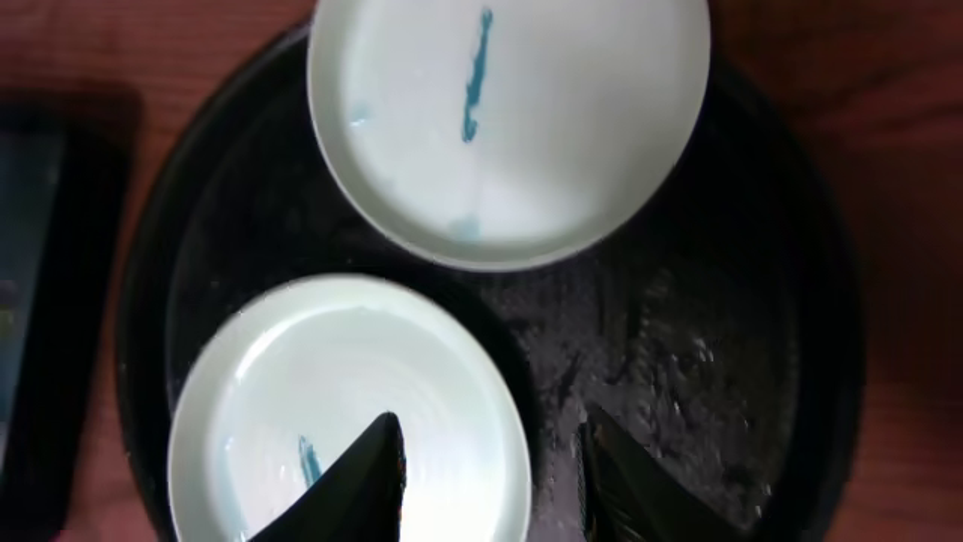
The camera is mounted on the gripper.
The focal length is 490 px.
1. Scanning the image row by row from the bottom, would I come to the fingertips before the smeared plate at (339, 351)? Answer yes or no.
yes
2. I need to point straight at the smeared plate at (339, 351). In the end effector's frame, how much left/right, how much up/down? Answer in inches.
left: 2.8, down: 2.8
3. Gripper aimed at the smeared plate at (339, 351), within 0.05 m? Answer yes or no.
no
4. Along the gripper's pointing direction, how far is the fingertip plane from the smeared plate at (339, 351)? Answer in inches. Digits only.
5.4
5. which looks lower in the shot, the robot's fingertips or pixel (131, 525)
pixel (131, 525)
